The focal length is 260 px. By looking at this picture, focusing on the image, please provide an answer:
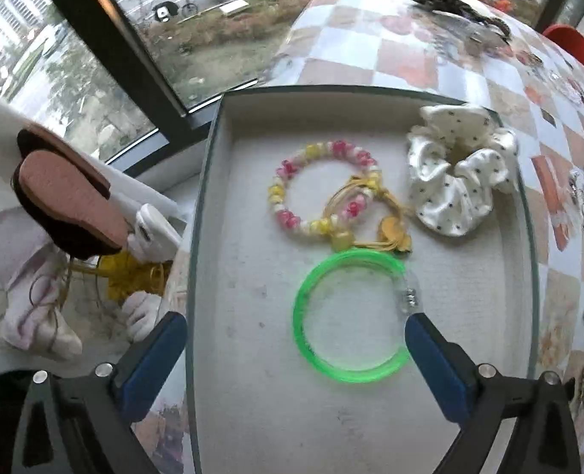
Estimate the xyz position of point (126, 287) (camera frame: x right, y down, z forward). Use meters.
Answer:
(-0.499, 0.150, 0.671)

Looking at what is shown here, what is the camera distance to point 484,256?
14.9 centimetres

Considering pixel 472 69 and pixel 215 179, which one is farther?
pixel 472 69

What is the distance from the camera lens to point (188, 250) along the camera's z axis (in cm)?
18.3

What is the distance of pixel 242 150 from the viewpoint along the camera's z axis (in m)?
0.184

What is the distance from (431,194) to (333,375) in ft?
0.410

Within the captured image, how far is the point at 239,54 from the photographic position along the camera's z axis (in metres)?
1.277

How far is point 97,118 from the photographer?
150.2 cm

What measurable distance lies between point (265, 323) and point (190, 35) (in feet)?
6.953

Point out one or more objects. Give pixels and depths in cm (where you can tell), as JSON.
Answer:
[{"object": "pink-and-yellow bead bracelet", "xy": [280, 192]}, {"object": "yellow hair tie", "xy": [396, 233]}, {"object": "green bangle", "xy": [349, 376]}, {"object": "white dotted scrunchie", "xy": [451, 186], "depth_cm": 14.4}, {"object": "open grey-lined tray", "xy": [250, 374], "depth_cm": 14.8}]

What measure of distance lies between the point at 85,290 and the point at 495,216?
2.923 ft

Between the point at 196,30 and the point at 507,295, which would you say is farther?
the point at 196,30

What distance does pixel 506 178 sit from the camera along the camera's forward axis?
0.122 meters

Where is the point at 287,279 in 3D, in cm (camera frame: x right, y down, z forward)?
(-0.3, 2.6, 15.9)

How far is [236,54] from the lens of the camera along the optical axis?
1.281 metres

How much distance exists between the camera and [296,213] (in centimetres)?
16.8

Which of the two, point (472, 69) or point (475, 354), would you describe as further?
point (472, 69)

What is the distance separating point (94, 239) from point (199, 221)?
31.9 cm
